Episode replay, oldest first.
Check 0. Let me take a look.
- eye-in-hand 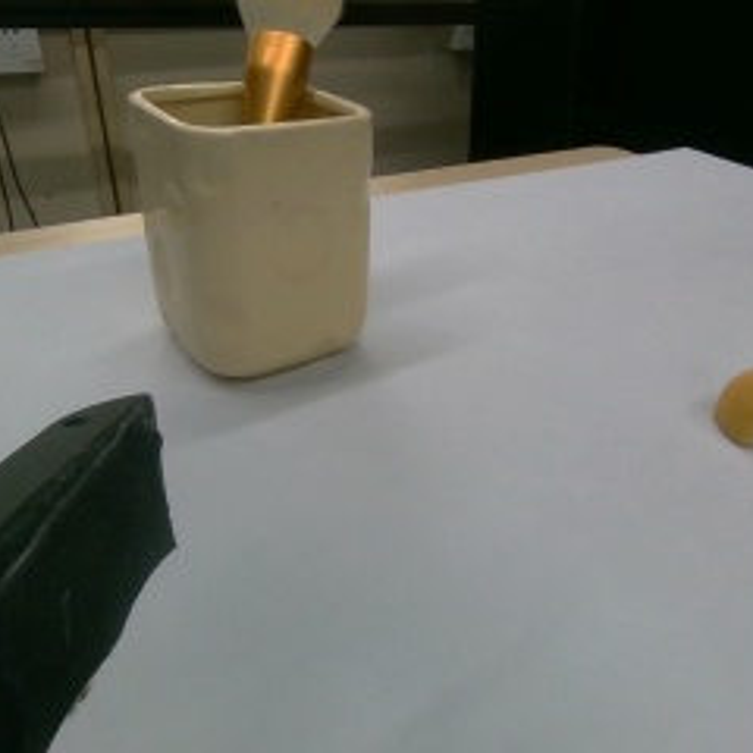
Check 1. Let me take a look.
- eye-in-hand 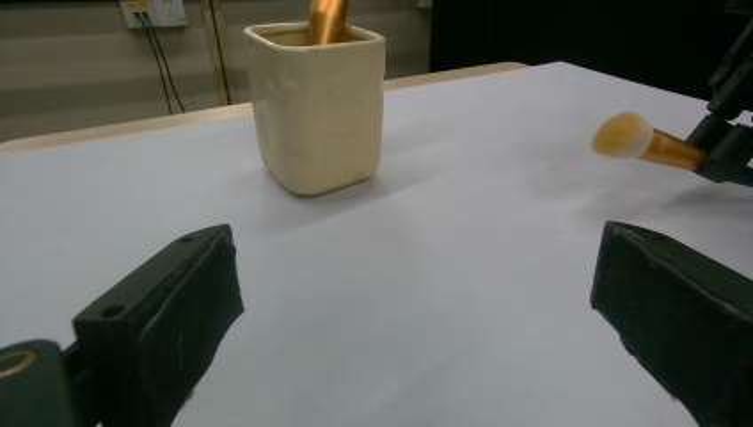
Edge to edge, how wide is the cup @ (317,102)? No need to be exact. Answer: 4 inches
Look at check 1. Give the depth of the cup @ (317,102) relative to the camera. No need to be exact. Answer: 10 inches
